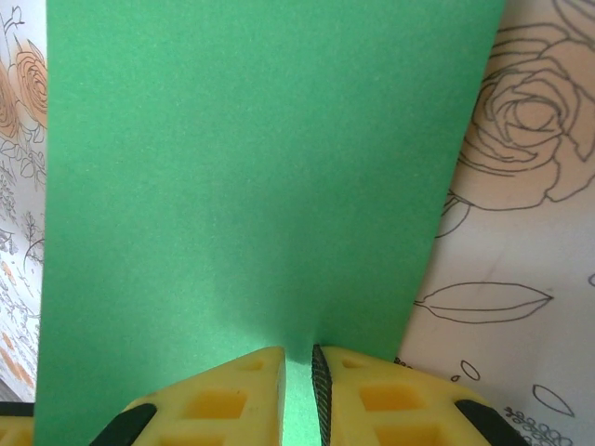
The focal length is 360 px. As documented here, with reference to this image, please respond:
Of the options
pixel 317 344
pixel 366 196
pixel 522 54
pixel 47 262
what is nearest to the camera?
pixel 522 54

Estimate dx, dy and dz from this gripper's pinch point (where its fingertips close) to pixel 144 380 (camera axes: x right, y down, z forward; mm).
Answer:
(-52, 16, 25)

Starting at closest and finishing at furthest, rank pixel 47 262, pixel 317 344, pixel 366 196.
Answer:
pixel 366 196
pixel 317 344
pixel 47 262

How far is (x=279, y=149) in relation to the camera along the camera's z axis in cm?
7.5

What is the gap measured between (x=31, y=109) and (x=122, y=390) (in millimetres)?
108

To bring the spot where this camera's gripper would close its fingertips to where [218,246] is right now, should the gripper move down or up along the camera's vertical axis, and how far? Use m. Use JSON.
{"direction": "up", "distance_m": 0.029}

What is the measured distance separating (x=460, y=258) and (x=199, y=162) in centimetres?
6.1

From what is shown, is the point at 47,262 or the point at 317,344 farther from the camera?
the point at 47,262

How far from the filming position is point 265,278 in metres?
0.090

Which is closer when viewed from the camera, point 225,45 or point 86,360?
point 225,45

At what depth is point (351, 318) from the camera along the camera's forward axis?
8.1cm

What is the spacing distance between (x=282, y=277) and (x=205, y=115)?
0.041 meters

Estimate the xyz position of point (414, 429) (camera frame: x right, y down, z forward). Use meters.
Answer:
(0.018, 0.033, 0.057)

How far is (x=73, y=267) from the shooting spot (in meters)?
0.114

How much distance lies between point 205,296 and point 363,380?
5.1 cm

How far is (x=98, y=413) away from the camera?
0.394ft

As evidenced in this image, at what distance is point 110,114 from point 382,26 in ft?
0.239

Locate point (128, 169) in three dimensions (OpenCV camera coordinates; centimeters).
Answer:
(-4.6, -1.4, 9.7)

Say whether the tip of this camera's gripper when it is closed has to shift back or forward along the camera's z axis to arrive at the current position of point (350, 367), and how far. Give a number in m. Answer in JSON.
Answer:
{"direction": "back", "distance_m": 0.017}

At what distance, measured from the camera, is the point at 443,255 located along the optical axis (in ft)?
0.211

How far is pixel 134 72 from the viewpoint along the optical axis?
86mm

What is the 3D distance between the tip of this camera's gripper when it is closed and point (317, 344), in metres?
0.008

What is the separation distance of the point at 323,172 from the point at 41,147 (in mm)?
129

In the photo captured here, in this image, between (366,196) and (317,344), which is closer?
(366,196)

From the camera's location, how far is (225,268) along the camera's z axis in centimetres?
9.5

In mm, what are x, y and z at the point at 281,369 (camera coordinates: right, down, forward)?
(-4, 31, 77)

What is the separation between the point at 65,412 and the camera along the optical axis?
0.118 metres
